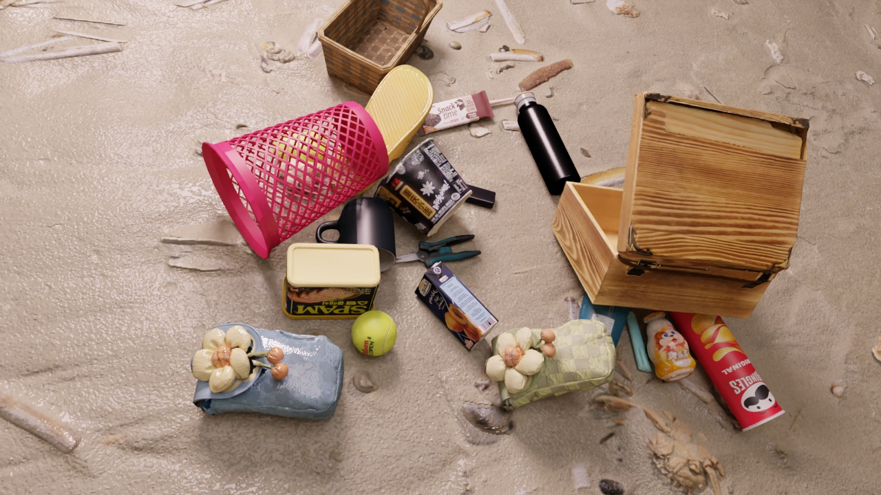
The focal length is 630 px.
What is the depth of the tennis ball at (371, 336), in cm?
90.9
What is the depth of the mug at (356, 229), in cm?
97.6
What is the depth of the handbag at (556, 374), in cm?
90.8
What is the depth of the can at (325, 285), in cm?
91.4
